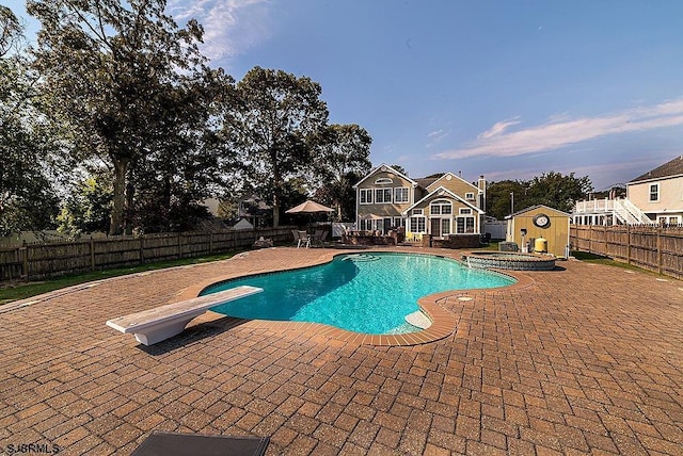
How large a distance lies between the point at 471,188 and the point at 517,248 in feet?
41.0

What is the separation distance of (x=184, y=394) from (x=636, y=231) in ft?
50.9

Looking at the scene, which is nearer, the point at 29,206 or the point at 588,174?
the point at 29,206

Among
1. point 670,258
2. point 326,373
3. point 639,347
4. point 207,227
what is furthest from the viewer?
point 207,227

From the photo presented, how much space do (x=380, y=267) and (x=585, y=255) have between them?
10.6 m

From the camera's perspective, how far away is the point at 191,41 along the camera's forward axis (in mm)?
16422

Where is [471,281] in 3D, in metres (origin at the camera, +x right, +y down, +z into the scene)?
(4.41, 1.83, 9.90)

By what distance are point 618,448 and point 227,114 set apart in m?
26.3

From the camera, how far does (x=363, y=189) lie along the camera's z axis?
26875mm

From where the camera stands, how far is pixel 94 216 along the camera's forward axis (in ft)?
67.5

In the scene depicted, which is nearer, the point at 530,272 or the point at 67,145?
the point at 530,272

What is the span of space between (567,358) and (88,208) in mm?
26204

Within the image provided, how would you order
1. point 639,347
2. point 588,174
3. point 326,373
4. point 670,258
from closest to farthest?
point 326,373 → point 639,347 → point 670,258 → point 588,174

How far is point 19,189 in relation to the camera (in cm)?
1080

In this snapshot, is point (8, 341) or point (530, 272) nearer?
point (8, 341)

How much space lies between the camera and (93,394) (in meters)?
2.85

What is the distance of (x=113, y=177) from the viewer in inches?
661

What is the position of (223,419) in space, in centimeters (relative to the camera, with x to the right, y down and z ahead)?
(-101, 164, 249)

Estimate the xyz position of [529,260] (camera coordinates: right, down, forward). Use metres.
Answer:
(6.87, 1.19, 10.62)

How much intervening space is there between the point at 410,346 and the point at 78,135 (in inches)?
698

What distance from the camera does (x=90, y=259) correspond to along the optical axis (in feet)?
35.2

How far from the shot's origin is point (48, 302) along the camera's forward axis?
6.19m

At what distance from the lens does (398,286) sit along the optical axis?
31.8 ft
